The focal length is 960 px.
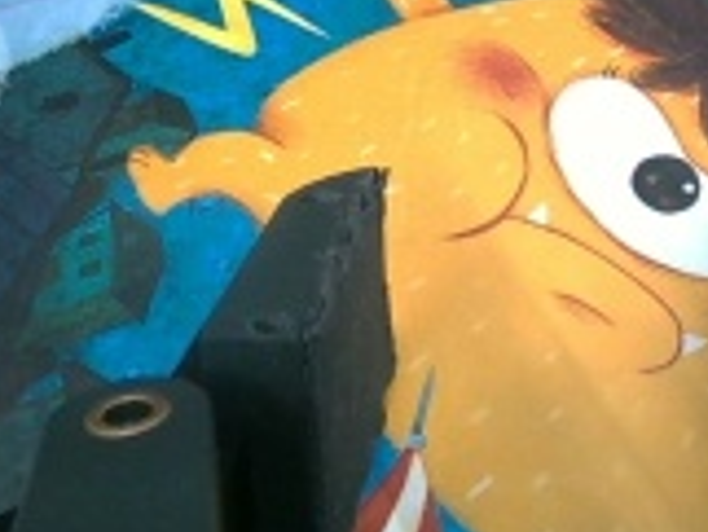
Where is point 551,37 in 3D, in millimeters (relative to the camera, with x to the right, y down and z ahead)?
(27, -32, 128)

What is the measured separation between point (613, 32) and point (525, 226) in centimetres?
3.3

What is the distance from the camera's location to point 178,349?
115 mm

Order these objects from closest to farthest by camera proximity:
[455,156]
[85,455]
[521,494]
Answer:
[85,455]
[521,494]
[455,156]

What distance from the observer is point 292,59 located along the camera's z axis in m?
0.133

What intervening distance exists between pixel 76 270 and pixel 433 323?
0.144 feet

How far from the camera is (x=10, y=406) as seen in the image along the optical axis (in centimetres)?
11.6

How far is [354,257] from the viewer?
0.270ft

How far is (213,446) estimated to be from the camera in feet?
0.221

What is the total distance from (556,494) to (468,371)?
1.7 cm

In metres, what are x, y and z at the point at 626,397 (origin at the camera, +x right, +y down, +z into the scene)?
(0.030, 0.015, 0.104)

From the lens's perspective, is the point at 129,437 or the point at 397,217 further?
the point at 397,217

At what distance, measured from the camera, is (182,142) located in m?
0.129

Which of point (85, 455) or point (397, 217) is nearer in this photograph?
point (85, 455)

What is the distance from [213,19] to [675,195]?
0.069 m

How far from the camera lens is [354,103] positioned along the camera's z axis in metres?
0.128

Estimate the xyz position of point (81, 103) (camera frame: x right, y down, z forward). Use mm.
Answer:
(-36, -22, 135)

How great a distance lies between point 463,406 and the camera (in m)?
0.107

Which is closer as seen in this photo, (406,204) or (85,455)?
(85,455)

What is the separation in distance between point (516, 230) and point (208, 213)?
0.038 metres

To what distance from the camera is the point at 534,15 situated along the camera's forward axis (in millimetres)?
130

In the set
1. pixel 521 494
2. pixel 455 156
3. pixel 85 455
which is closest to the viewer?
pixel 85 455

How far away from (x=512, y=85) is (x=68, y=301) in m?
0.061
